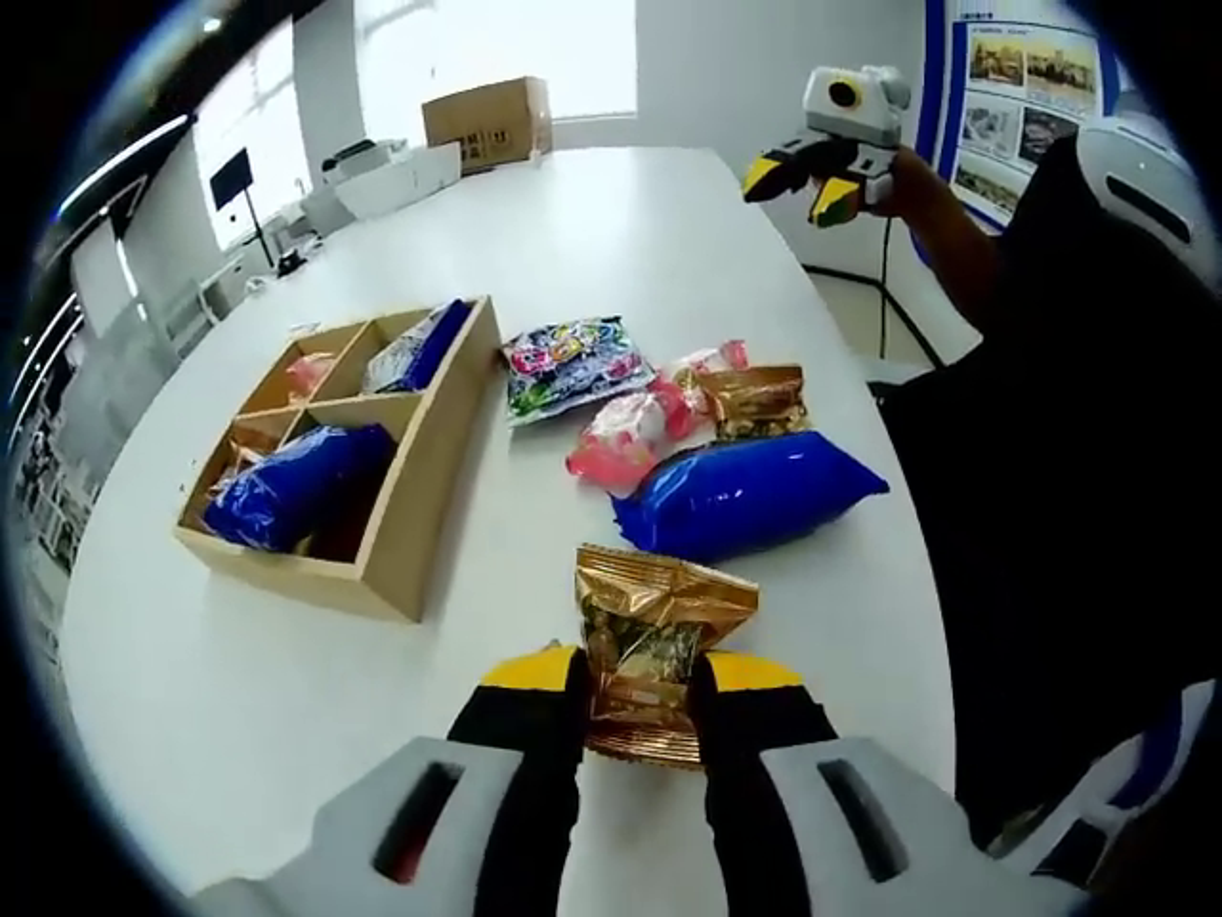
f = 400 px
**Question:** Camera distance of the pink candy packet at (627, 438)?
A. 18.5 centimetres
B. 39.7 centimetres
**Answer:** A. 18.5 centimetres

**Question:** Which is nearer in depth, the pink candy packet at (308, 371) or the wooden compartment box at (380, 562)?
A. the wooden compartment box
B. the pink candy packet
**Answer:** A. the wooden compartment box

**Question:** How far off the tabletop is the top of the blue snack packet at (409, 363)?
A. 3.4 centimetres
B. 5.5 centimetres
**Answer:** B. 5.5 centimetres

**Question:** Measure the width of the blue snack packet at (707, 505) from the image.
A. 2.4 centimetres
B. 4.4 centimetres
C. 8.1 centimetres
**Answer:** B. 4.4 centimetres

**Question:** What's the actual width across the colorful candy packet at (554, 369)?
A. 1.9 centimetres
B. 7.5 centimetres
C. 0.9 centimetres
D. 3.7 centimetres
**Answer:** B. 7.5 centimetres

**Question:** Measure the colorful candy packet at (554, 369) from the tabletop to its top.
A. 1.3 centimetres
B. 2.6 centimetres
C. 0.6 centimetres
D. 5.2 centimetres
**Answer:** B. 2.6 centimetres

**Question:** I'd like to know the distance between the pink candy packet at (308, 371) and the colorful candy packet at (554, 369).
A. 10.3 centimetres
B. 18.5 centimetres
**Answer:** B. 18.5 centimetres

